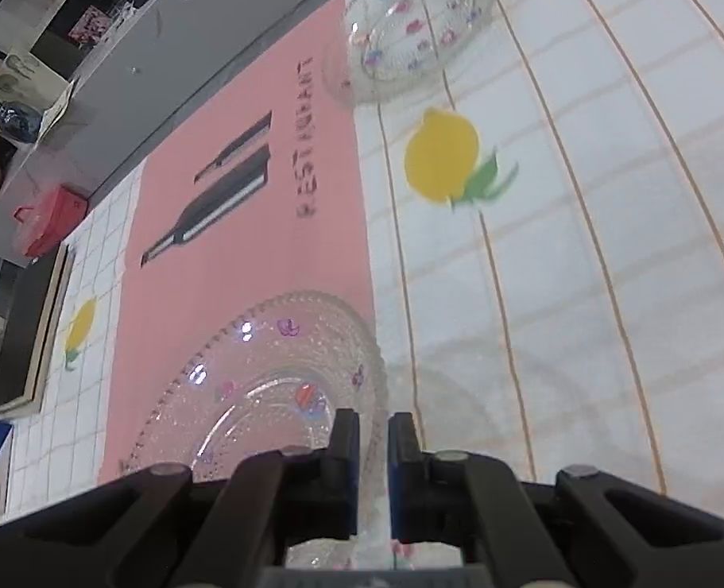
Work out how far point [675, 482] is from point [104, 68]. I need it in cm. Round it. -> They're about 180 cm apart.
Find the distance between point [104, 68] and the camera. I need it in cm. Round it. -> I'd say 157 cm.
Point [675, 482] is how far from the camera (cm)? Round it. -> Approximately 18 cm.
How far from the camera would you say point [691, 433] is (cm)? Round it. -> Close to 18 cm.
Is point [434, 441] nearer to the camera than point [462, 158], or the other way round? -> Point [434, 441] is in front.
Estimate the distance from the camera to point [500, 502]. I need it in cm. Round it. -> Its depth is about 8 cm.
